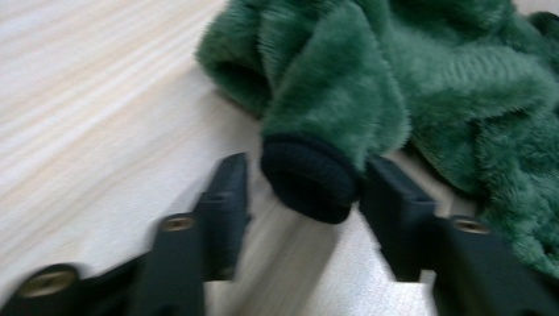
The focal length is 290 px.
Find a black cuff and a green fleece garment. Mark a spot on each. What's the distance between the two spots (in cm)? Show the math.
Black cuff: at (309, 171), depth ≈ 8.1 cm
Green fleece garment: at (367, 75), depth ≈ 9.5 cm
Gap in the image plane ≈ 3.8 cm
Depth gap = 9.5 − 8.1 = 1.4 cm
Total distance = √(gap in the image plane² + depth gap²) = √(3.8² + 1.4²) = 4.0 cm
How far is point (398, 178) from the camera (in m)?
0.078
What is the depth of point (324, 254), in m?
0.111
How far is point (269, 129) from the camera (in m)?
0.087
